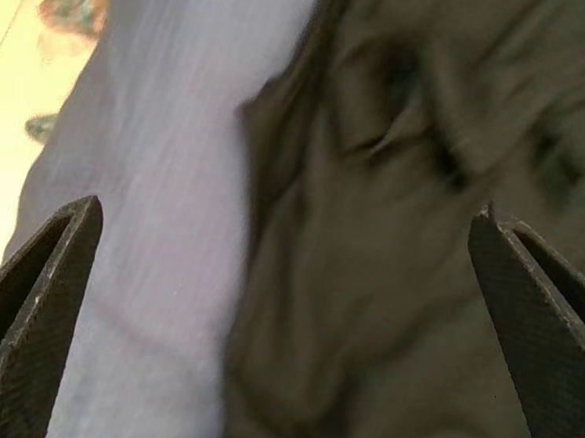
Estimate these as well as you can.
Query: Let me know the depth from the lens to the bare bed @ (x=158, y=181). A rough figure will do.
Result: 10 in
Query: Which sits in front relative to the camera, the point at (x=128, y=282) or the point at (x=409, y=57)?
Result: the point at (x=128, y=282)
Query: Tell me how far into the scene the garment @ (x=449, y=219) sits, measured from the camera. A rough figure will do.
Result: 12 in
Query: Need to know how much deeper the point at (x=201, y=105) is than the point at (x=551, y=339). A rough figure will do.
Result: 7 in
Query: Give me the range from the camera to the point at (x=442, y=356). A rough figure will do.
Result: 10 in
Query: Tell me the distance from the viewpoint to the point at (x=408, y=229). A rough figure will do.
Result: 11 in
